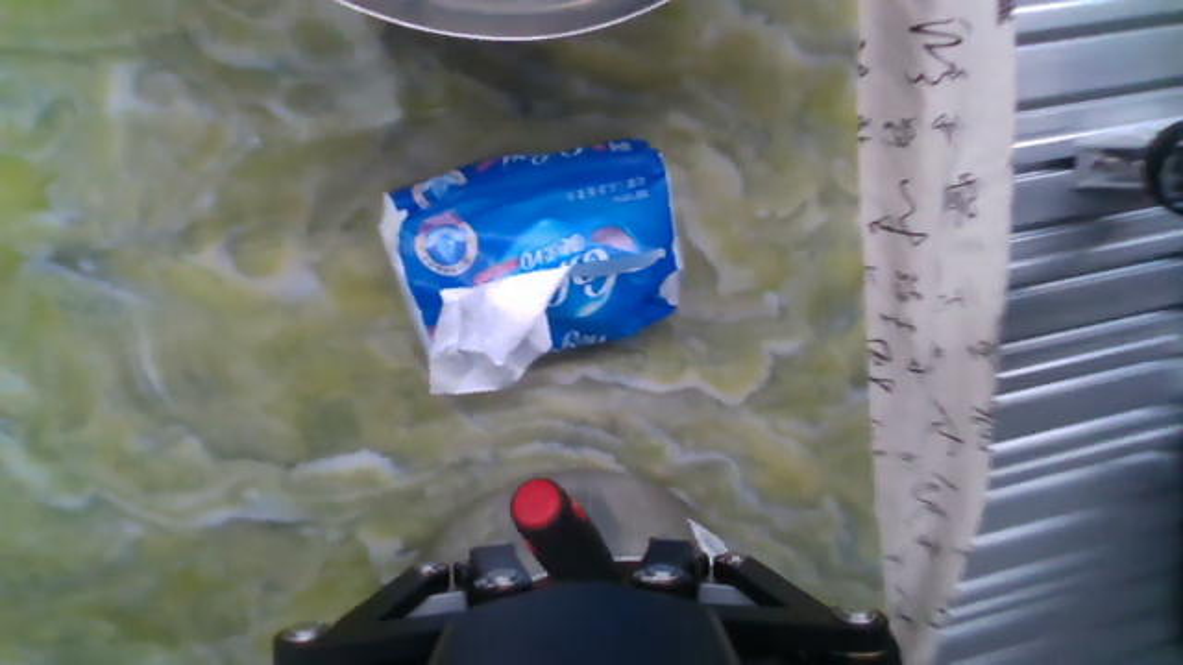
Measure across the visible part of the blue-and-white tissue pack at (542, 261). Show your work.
Actual span: about 10.5 cm
Opposite edges: (509, 155), (569, 347)
Apparent span = sqrt((569 - 509)^2 + (347 - 155)^2) = 201 px
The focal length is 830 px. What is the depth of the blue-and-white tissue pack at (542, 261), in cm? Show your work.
Depth = focal length * actual span / apparent span = 830 * 10.5 / 201 = 43.4 cm
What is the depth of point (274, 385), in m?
0.482
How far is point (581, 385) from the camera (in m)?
0.503
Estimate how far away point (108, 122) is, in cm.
43.0
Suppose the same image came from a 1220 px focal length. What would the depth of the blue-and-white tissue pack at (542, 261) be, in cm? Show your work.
Depth = focal length * actual span / apparent span = 1220 * 10.5 / 201 = 63.7 cm
